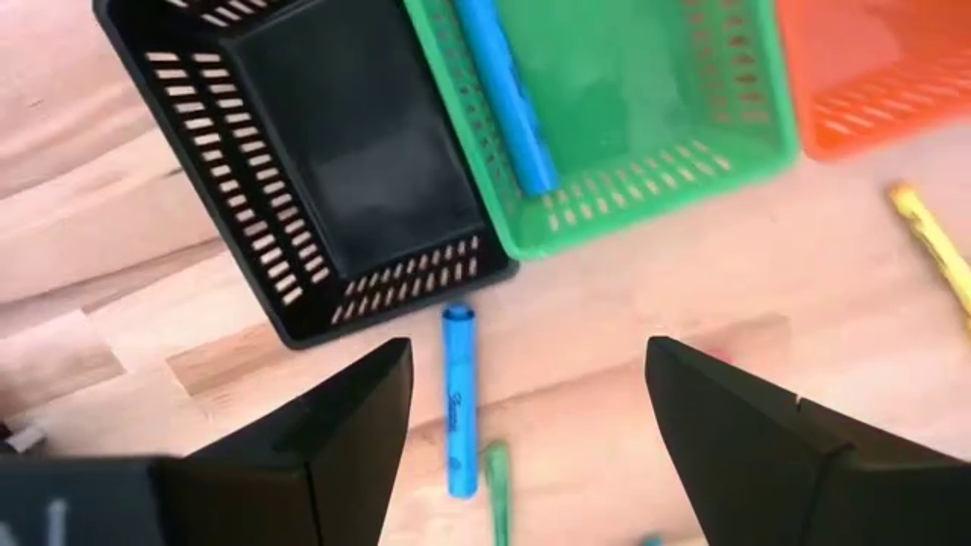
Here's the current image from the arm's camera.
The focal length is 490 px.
<question>Which of the black bin located at (352, 175) and the orange bin located at (880, 69) is the more distant one from the gripper's fingertips?</question>
<answer>the orange bin</answer>
<question>Which is closer to the gripper's fingertips, the green bin located at (729, 137) or the green marker located at (496, 483)?</question>
<answer>the green bin</answer>
<question>The green bin located at (729, 137) is the destination. Which way should the yellow marker located at (929, 238) be pushed: left or right?</question>
<answer>left</answer>
<question>Which vertical direction in the frame gets the yellow marker located at (929, 238) over to the green marker located at (496, 483)?</question>
<answer>down</answer>
<question>Moving the gripper 200 millimetres ahead, are its fingertips carried past the yellow marker located at (929, 238)? Return a boolean.</question>
<answer>true</answer>
